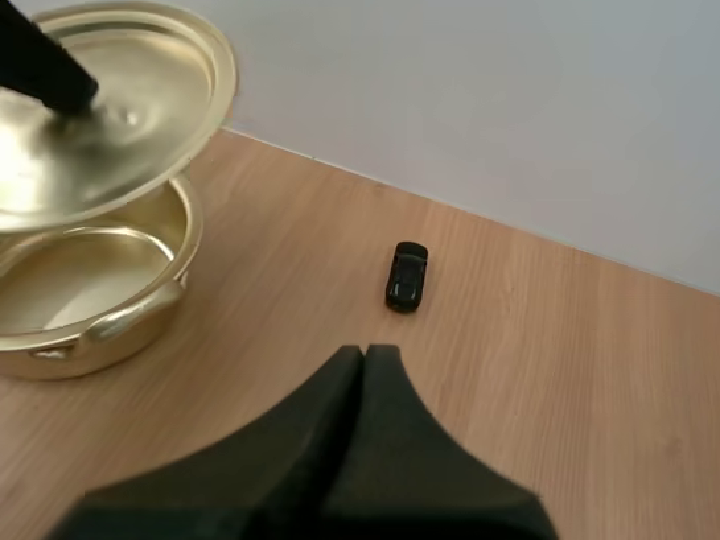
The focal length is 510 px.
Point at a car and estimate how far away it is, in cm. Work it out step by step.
Pixel: (406, 277)
Edges: (390, 273), (424, 281)
Size in pixels = √((424 - 390)² + (281 - 273)²) = 35 px
Physical size ≈ 2.6 cm
Distance from the camera = focal length × physical size / size in pixels = 510 × 2.6 / 35 = 37.9 cm
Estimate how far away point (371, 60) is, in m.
0.41
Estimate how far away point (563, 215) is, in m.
0.46
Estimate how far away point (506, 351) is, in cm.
38.5
